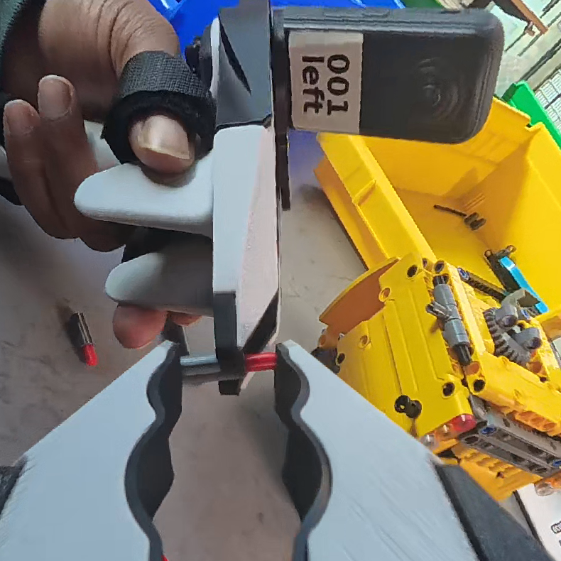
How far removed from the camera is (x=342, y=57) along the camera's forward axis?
0.252 meters

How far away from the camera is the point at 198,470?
9.20 inches

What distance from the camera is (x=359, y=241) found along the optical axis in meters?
0.460

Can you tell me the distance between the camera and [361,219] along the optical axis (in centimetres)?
45.7

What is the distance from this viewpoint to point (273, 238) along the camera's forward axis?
0.160 m

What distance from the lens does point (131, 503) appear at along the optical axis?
0.080 meters

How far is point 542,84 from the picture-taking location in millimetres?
5621

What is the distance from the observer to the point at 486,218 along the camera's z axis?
2.195 ft
